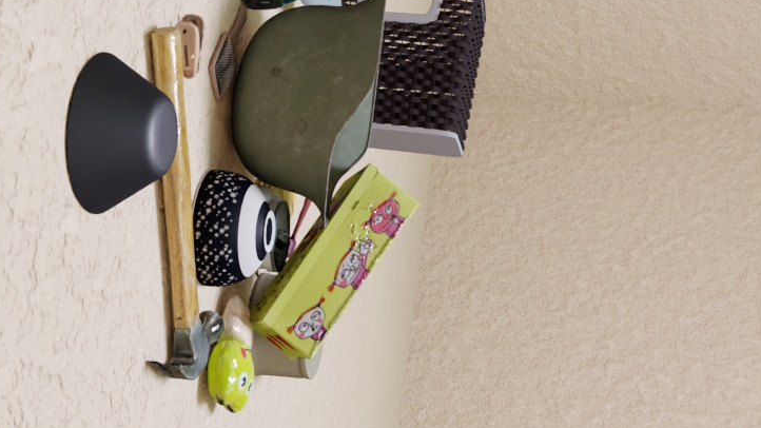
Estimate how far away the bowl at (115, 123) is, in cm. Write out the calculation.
Edge pixels: (101, 52), (101, 213)
Physical size across the view: about 12.2 cm
Apparent size = 213 - 52 = 161 px
Focal length: about 970 px
Distance from the camera = focal length * physical size / apparent size = 970 * 12.2 / 161 = 73.5 cm
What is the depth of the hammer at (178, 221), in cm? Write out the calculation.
Edge pixels: (184, 21), (186, 379)
Physical size across the view: about 32.2 cm
Apparent size = sqrt((186 - 184)^2 + (379 - 21)^2) = 358 px
Distance from the camera = focal length * physical size / apparent size = 970 * 32.2 / 358 = 87.2 cm
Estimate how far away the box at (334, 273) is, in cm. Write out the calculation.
Edge pixels: (392, 181), (274, 346)
Physical size across the view: about 23.3 cm
Apparent size = sqrt((392 - 274)^2 + (346 - 181)^2) = 203 px
Distance from the camera = focal length * physical size / apparent size = 970 * 23.3 / 203 = 111.3 cm
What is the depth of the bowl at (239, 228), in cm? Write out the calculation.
Edge pixels: (228, 170), (228, 285)
Physical size across the view: about 11.8 cm
Apparent size = 285 - 170 = 115 px
Distance from the camera = focal length * physical size / apparent size = 970 * 11.8 / 115 = 99.5 cm
